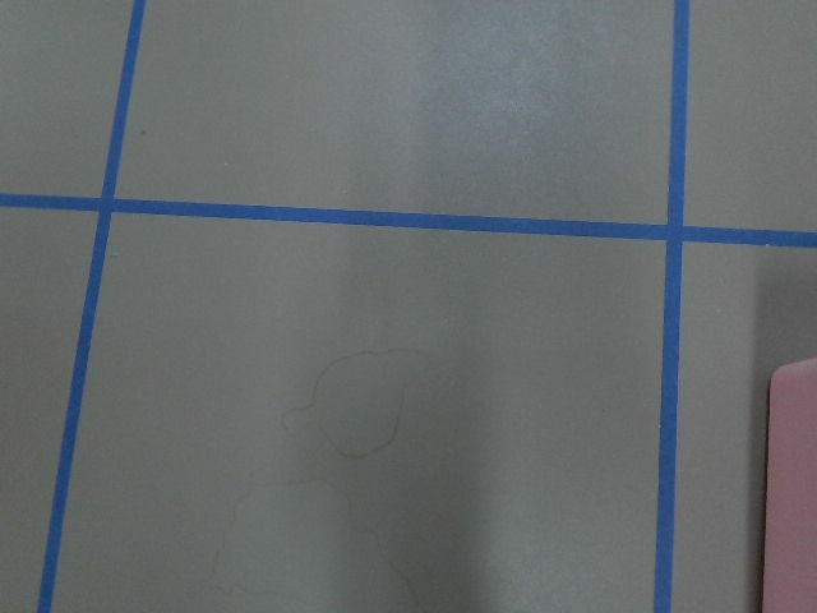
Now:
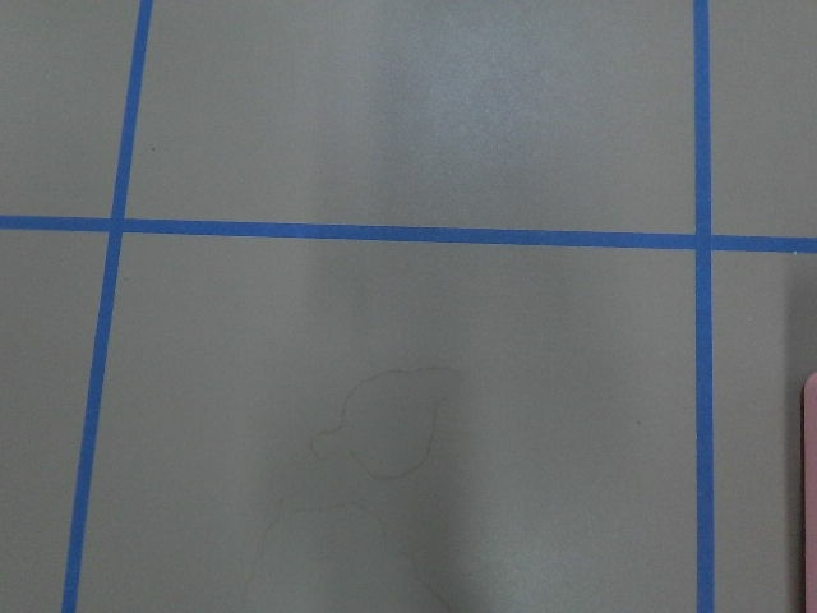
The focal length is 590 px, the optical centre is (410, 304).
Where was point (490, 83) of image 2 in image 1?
[470, 73]
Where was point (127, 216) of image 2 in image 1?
[116, 196]
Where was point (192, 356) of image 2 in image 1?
[172, 333]
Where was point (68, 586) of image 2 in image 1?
[48, 549]
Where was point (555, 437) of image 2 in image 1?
[520, 421]
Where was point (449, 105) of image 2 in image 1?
[429, 94]
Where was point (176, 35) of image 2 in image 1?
[170, 23]
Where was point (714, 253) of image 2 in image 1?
[685, 244]
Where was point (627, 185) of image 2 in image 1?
[600, 175]
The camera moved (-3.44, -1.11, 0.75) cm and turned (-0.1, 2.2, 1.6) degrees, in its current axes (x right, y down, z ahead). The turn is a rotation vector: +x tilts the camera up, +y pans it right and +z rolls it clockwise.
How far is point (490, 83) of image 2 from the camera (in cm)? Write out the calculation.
Same point in image 1: (470, 73)
Lens distortion: small
Without the rotation = (470, 73) rotated by (0.1, -2.2, -1.6) degrees = (441, 71)
Parallax in x = 441 − 490 = -49 px
Pixels from centre = 441 − 410 = 31 px
Depth = (focal length × move right − pixels from centre × move ahead) ÷ parallax = (590 × (-3.44) − 31 × 0.75) ÷ (-49) = (-2029.6 − 23.25) ÷ (-49) = -2052.85 ÷ (-49) = 41.9 cm
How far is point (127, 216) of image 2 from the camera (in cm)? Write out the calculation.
Same point in image 1: (116, 196)
Lens distortion: small
Without the rotation = (116, 196) rotated by (0.1, -2.2, -1.6) degrees = (84, 201)
Parallax in x = 84 − 127 = -43 px
Pixels from centre = 84 − 410 = -326 px
Depth = (focal length × move right − pixels from centre × move ahead) ÷ parallax = (590 × (-3.44) − (-326) × 0.75) ÷ (-43) = (-2029.6 − (-244.5)) ÷ (-43) = -1785.1 ÷ (-43) = 41.5 cm
